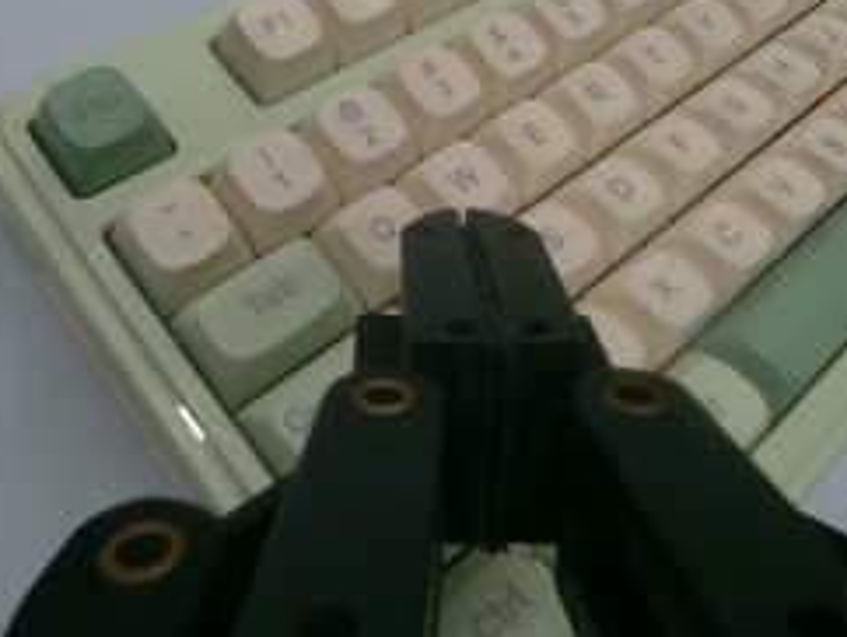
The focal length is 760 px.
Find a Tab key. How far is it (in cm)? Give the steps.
Location: (267, 302)
Edges: (201, 366), (335, 271)
Span in pixels = √((335 − 201)² + (366 − 271)²) = 164 px
Real span ≈ 2.6 cm
Depth = focal length × real span / span in pixels = 760 × 2.6 / 164 = 12.0 cm
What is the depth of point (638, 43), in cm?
16.3
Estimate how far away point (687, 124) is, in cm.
15.4
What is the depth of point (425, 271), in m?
0.088
